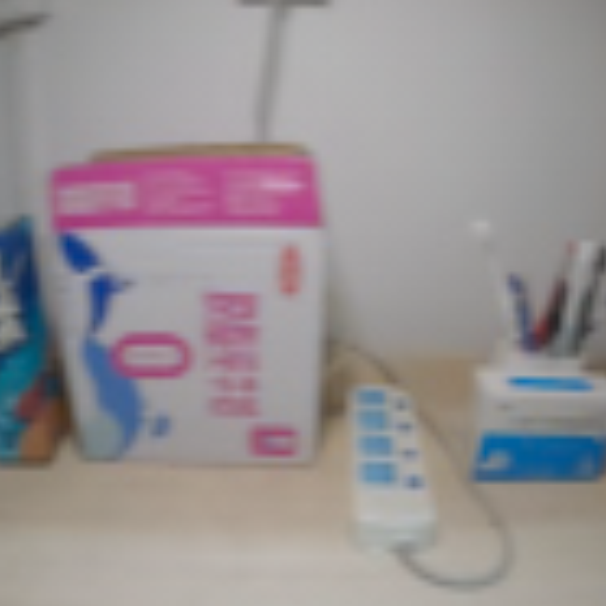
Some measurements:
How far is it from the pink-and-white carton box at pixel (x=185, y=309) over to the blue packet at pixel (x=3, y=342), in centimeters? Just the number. 16.8
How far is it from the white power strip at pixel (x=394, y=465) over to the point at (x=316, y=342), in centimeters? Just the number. 12.7
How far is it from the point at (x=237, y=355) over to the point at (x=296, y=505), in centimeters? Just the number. 13.9
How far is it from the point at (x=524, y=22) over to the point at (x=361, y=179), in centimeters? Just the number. 27.3
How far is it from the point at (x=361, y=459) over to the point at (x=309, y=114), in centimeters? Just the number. 35.9
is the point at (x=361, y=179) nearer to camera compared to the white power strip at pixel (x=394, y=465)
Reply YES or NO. NO
